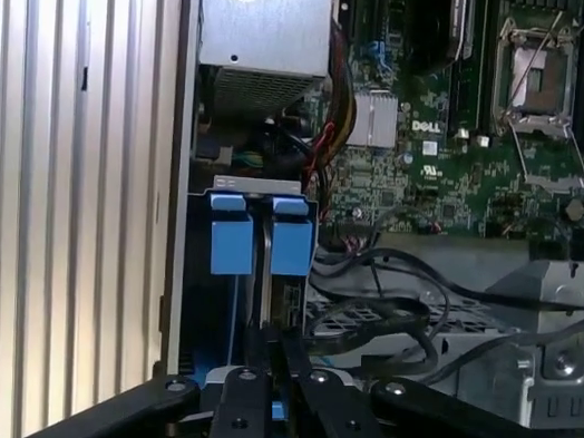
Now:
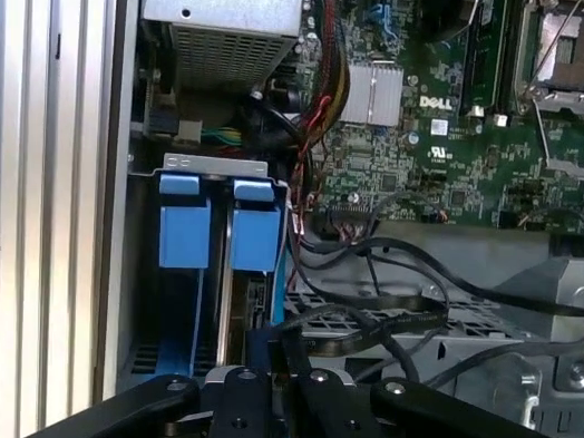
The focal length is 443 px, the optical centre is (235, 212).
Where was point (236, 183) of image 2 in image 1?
[275, 200]
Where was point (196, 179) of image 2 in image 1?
[241, 197]
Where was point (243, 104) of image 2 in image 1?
[260, 130]
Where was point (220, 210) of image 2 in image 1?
[257, 223]
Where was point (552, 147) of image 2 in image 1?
[528, 164]
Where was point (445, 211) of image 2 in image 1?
[438, 223]
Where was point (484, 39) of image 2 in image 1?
[466, 71]
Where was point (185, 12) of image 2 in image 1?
[233, 57]
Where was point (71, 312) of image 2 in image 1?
[99, 325]
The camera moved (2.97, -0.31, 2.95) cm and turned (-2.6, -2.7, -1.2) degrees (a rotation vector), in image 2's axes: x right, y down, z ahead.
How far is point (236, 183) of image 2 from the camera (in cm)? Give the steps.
Match in image 1: (275, 200)
Lens distortion: small
Without the rotation = (275, 200) rotated by (2.6, 2.7, 1.2) degrees = (297, 181)
Disparity in x = 297 - 236 = 61 px
Pixels from centre = 297 - 235 = 62 px
Depth = (focal length * move right - pixels from centre * move ahead) / disparity = (443 * 2.97 - 62 * 2.95) / 61 = (1315.71 - 182.9) / 61 = 1132.81 / 61 = 18.6 cm
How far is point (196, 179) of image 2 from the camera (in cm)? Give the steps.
Match in image 1: (241, 197)
Lens distortion: small
Without the rotation = (241, 197) rotated by (2.6, 2.7, 1.2) degrees = (262, 177)
Disparity in x = 262 - 196 = 66 px
Pixels from centre = 262 - 235 = 27 px
Depth = (focal length * move right - pixels from centre * move ahead) / disparity = (443 * 2.97 - 27 * 2.95) / 66 = (1315.71 - 79.65) / 66 = 1236.06 / 66 = 18.7 cm
